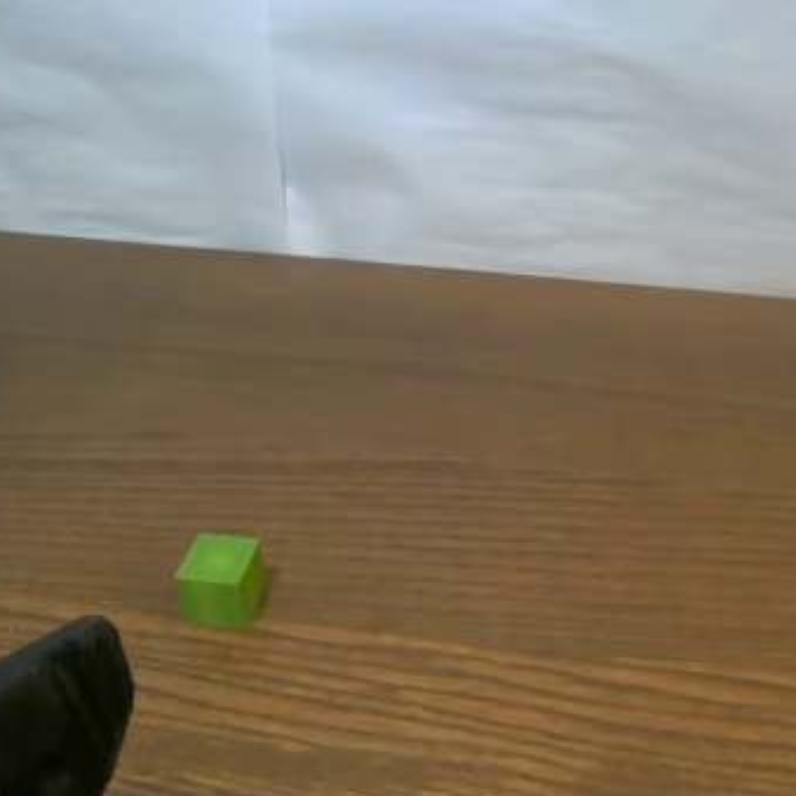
<question>How far ahead of your fingertips is the green cube @ [224, 574], counting only the way the gripper faces?</question>
<answer>Approximately 17.0 cm</answer>
<question>How far across, left or right, is the green cube @ [224, 574] from the jaws?</question>
<answer>11.3 cm left</answer>
